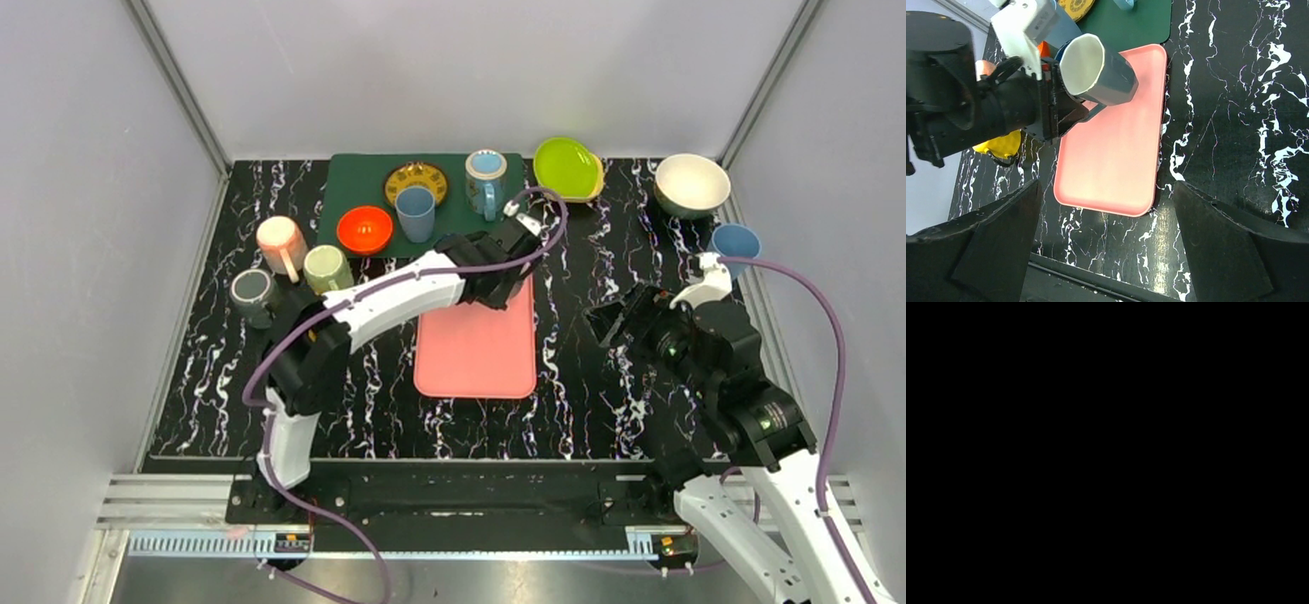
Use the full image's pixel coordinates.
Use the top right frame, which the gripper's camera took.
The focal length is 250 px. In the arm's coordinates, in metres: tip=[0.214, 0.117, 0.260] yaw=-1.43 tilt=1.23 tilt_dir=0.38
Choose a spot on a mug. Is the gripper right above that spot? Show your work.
Mug: at (1096, 69)
Going straight down, the gripper lands at: (1209, 208)
Error right in the picture: about -0.099 m
Error up in the picture: about 0.190 m
Picture right, in the arm's axes = (cos(yaw), sin(yaw)) = (cos(-1.43), sin(-1.43)) = (0.140, -0.990)
Picture up, in the arm's axes = (-sin(yaw), cos(yaw)) = (0.990, 0.140)
Move = error right * picture right + error up * picture up = -0.099 * (0.140, -0.990) + 0.190 * (0.990, 0.140) = (0.174, 0.125) m
Target = tip + move = (0.214, 0.117) + (0.174, 0.125) = (0.388, 0.242) m
Length of the move = sqrt(0.174^2 + 0.125^2) = 0.214 m
Lined up (within 0.02 m)? 0.214 >= 0.02, so no
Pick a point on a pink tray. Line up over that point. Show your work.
Pink tray: at (1114, 158)
Going straight down, the gripper lands at: (1209, 208)
Error right in the picture: about -0.154 m
Error up in the picture: about 0.097 m
Picture right, in the arm's axes = (cos(yaw), sin(yaw)) = (cos(-1.43), sin(-1.43)) = (0.140, -0.990)
Picture up, in the arm's axes = (-sin(yaw), cos(yaw)) = (0.990, 0.140)
Move = error right * picture right + error up * picture up = -0.154 * (0.140, -0.990) + 0.097 * (0.990, 0.140) = (0.074, 0.166) m
Target = tip + move = (0.214, 0.117) + (0.074, 0.166) = (0.288, 0.283) m
Length of the move = sqrt(0.074^2 + 0.166^2) = 0.182 m
Already lined up (within 0.02 m)? 0.182 >= 0.02, so no
